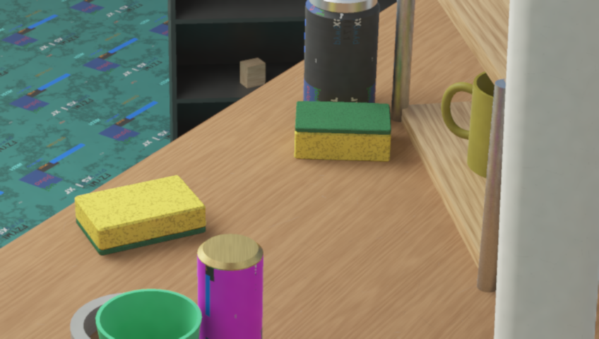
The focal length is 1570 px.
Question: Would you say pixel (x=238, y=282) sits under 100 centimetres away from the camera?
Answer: No

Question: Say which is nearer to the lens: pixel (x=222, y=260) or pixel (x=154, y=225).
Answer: Looks like pixel (x=222, y=260).

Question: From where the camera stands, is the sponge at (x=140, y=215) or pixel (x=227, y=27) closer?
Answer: Going with the sponge at (x=140, y=215).

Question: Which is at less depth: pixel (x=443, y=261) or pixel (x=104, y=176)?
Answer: Pixel (x=443, y=261), I think.

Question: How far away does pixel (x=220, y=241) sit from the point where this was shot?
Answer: About 127 centimetres.

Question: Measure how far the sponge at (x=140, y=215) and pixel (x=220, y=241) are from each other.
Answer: I'd say 26 centimetres.

